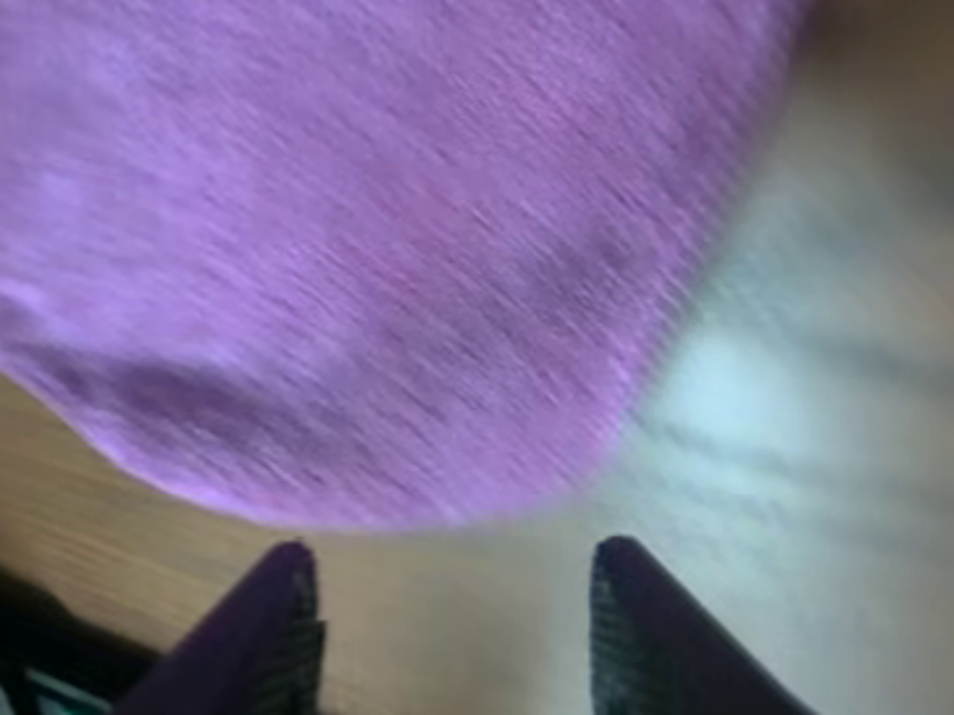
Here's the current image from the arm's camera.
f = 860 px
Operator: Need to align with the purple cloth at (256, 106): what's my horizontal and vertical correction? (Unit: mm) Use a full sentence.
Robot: You point straight at the purple cloth at (256, 106) after moving 40 millimetres left and 33 millimetres up.
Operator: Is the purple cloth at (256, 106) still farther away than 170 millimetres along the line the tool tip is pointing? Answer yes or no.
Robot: No
